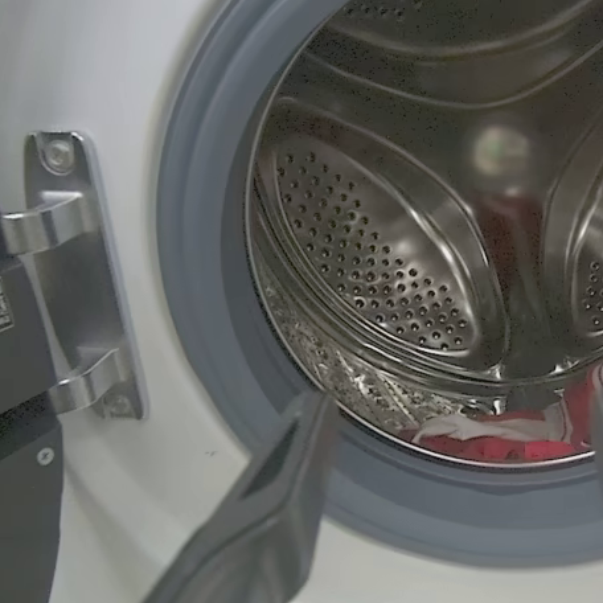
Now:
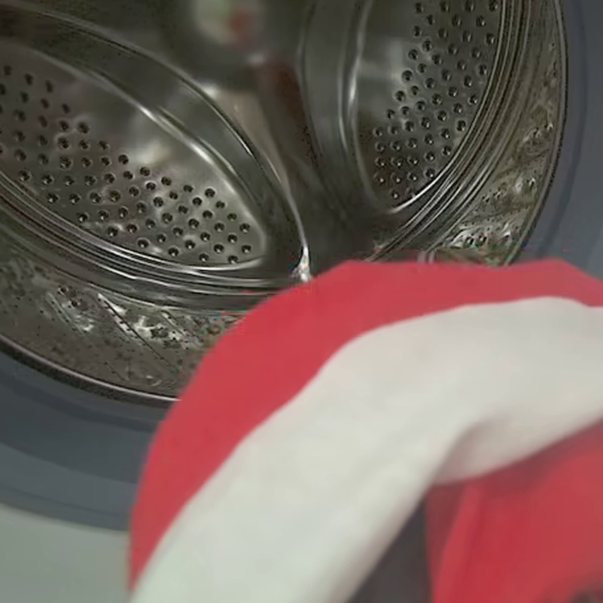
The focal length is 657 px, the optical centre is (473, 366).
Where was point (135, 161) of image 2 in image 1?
[394, 253]
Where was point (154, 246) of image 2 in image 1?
[386, 322]
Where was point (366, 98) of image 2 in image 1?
[592, 237]
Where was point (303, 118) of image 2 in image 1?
[536, 243]
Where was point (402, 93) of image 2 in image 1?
out of view
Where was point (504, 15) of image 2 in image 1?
out of view
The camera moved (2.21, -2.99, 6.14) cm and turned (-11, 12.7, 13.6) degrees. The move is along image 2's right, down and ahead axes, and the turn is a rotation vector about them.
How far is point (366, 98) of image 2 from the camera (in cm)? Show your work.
In image 1: (592, 237)
Lens distortion: small
With the camera's turn undone = (592, 237) rotated by (11, -12.7, -13.6) degrees = (398, 93)
Parallax in x = 398 - 366 = 32 px
Pixels from centre = 398 - 473 = -75 px
Depth = (focal length * move right - pixels from centre * move ahead) / parallax = (657 * 2.21 - (-75) * 6.14) / 32 = (1451.97 - (-460.5)) / 32 = 1912.47 / 32 = 59.8 cm
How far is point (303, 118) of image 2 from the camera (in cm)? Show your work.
In image 1: (536, 243)
Lens distortion: small
With the camera's turn undone = (536, 243) rotated by (11, -12.7, -13.6) degrees = (341, 110)
Parallax in x = 341 - 303 = 38 px
Pixels from centre = 341 - 473 = -132 px
Depth = (focal length * move right - pixels from centre * move ahead) / parallax = (657 * 2.21 - (-132) * 6.14) / 38 = (1451.97 - (-810.48)) / 38 = 2262.45 / 38 = 59.5 cm
